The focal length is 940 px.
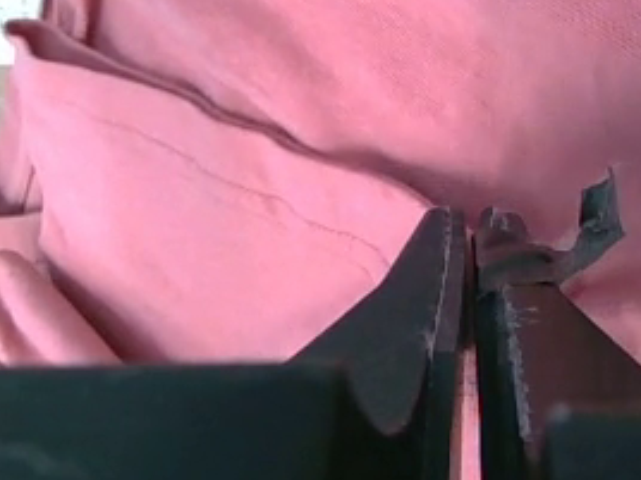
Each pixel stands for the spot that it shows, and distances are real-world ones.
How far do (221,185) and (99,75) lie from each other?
51mm

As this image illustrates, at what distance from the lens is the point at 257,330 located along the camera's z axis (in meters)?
0.225

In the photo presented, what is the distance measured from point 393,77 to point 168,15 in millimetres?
72

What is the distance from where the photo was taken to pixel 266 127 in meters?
0.205

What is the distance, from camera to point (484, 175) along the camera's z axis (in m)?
0.160

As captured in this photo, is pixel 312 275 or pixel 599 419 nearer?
pixel 599 419

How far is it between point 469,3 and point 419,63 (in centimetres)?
1.9

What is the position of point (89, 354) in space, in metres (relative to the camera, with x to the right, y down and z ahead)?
(-0.062, 0.031, 0.278)

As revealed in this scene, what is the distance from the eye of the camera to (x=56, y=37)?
10.29 inches

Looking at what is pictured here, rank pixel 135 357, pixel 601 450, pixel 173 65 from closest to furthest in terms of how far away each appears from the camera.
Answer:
pixel 601 450, pixel 173 65, pixel 135 357

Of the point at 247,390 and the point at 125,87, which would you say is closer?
the point at 247,390

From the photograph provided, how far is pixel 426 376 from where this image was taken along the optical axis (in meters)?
0.085

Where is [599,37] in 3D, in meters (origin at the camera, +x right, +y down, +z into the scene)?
(0.040, -0.029, 0.130)

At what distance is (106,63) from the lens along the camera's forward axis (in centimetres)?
24.6

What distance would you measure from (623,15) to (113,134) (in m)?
0.154

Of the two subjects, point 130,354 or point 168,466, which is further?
point 130,354

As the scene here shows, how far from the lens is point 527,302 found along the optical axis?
104mm

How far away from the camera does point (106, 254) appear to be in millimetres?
270

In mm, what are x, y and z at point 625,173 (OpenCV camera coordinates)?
(46, -10, 136)

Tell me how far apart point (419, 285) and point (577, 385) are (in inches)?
1.27

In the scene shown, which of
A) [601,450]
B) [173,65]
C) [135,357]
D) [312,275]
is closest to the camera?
[601,450]

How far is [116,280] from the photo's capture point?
0.889ft

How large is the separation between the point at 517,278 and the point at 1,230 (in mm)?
248
